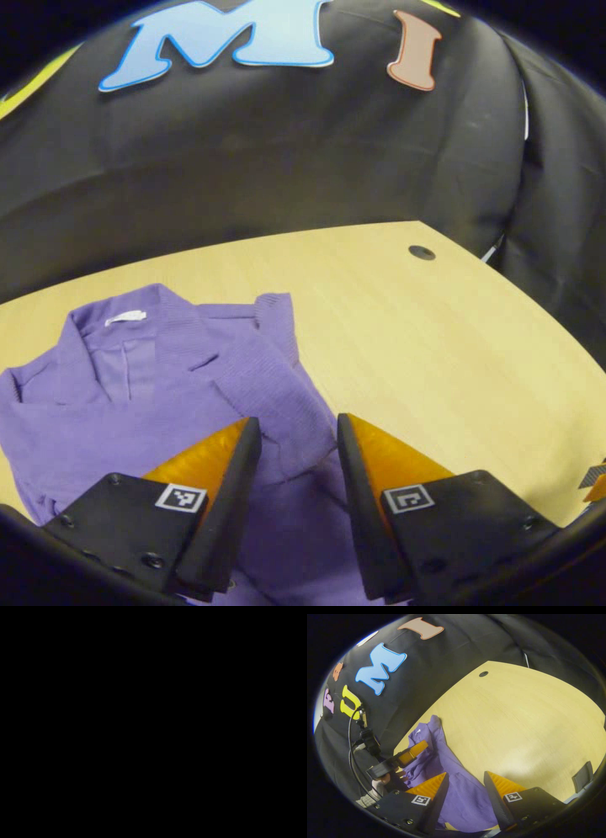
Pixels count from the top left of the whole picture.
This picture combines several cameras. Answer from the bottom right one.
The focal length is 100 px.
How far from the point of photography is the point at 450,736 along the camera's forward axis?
1.242 ft

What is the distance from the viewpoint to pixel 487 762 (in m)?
0.234

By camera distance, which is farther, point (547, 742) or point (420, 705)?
point (420, 705)

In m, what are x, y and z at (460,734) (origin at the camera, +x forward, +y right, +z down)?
(0.352, 0.014, 0.034)

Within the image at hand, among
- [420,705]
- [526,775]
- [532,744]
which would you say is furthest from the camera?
[420,705]

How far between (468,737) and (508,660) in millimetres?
700

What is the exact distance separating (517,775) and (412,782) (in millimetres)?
458

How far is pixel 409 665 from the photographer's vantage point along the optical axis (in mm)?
445

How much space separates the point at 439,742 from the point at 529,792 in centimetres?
34.2

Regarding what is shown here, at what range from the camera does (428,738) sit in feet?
1.238

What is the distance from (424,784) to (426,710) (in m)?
0.655

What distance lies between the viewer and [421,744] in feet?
0.853

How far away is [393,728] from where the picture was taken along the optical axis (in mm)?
716

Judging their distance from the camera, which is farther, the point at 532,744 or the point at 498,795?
the point at 532,744

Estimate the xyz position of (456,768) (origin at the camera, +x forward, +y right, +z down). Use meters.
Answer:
(0.262, -0.003, 0.137)

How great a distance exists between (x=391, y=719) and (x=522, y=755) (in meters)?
0.823

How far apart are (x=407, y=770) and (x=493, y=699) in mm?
522

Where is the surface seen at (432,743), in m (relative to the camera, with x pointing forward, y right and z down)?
(0.385, -0.094, 0.079)

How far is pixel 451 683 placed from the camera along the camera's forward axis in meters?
0.609

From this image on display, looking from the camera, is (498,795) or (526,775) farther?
(526,775)

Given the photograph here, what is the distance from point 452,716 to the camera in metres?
0.445

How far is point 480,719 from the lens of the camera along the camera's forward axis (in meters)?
0.327

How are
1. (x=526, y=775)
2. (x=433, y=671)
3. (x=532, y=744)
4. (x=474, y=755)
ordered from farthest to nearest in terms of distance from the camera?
(x=433, y=671) → (x=474, y=755) → (x=532, y=744) → (x=526, y=775)
